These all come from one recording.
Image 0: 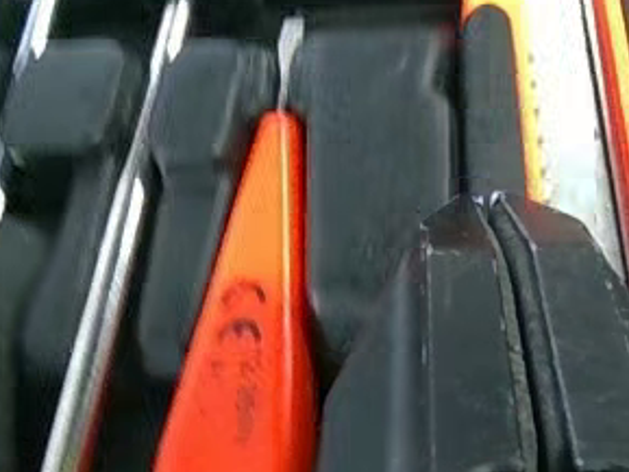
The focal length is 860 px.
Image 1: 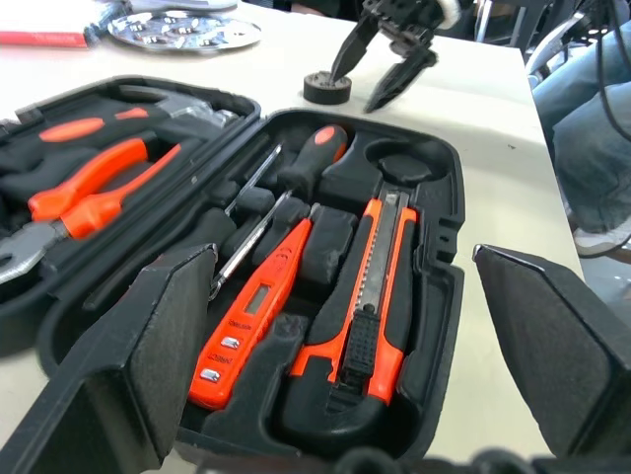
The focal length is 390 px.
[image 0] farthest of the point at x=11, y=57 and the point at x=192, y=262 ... The point at x=11, y=57
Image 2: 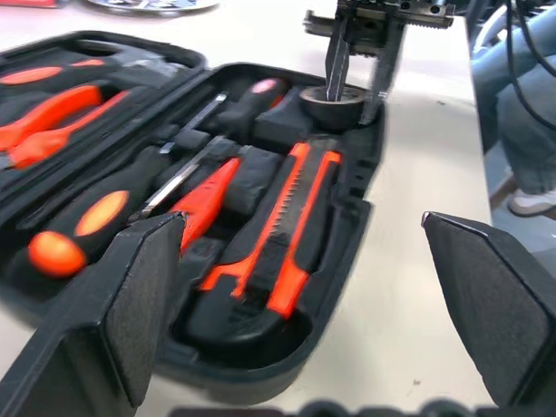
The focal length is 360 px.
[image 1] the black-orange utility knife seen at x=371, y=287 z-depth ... 7.0 in
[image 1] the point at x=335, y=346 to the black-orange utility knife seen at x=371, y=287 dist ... 1.4 in
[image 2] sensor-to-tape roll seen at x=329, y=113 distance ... 9.8 in
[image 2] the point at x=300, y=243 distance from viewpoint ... 6.6 in
